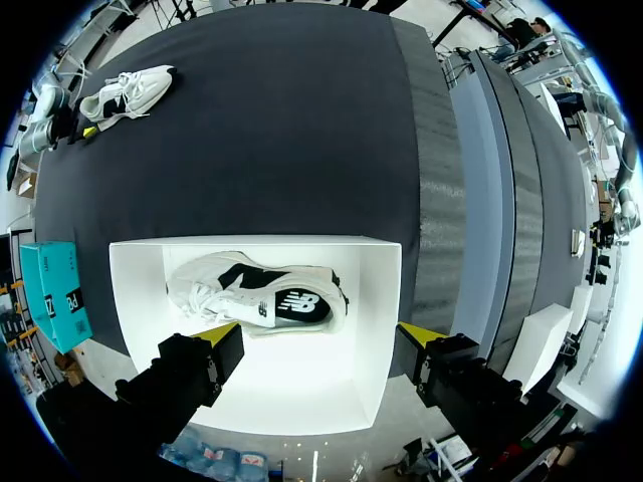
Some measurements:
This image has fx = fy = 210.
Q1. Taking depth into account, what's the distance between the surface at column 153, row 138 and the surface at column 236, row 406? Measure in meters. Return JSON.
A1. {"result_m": 0.555}

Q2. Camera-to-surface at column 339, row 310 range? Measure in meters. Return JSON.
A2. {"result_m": 0.269}

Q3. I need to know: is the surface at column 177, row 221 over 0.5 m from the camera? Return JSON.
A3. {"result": false}

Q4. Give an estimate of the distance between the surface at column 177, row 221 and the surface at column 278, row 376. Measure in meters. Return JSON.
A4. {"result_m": 0.354}

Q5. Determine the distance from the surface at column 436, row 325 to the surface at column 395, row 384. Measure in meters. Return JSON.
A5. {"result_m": 0.161}

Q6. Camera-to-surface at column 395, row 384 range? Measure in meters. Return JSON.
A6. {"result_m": 0.382}

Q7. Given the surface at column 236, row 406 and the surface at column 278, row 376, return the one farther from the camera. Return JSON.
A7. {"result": "surface at column 278, row 376"}

